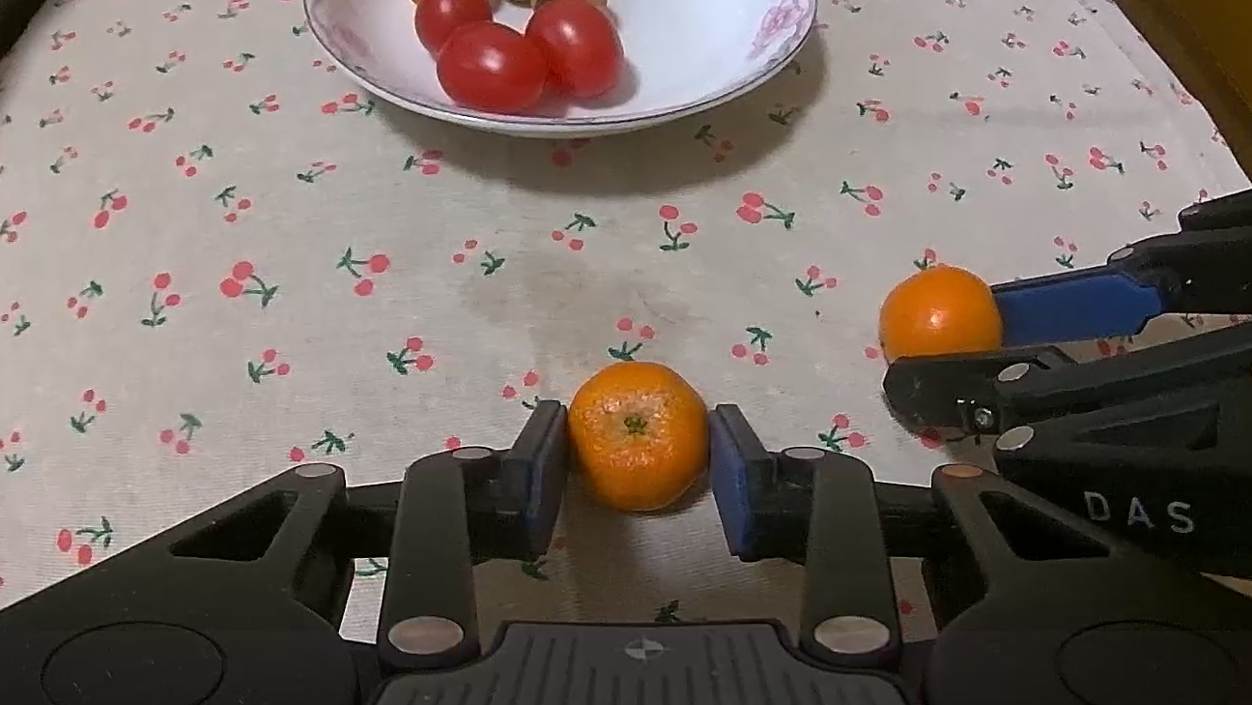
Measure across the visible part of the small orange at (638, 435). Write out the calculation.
Physical size ≈ 3.5 cm
Edges: (638, 362), (638, 513)
Apparent size = 513 - 362 = 151 px
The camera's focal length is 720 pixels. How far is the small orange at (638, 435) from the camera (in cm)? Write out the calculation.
Depth = focal length * physical size / apparent size = 720 * 3.5 / 151 = 16.7 cm
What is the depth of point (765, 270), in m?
0.215
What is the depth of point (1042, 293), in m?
0.173
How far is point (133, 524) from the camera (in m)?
0.145
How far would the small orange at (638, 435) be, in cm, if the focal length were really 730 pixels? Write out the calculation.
Depth = focal length * physical size / apparent size = 730 * 3.5 / 151 = 16.9 cm
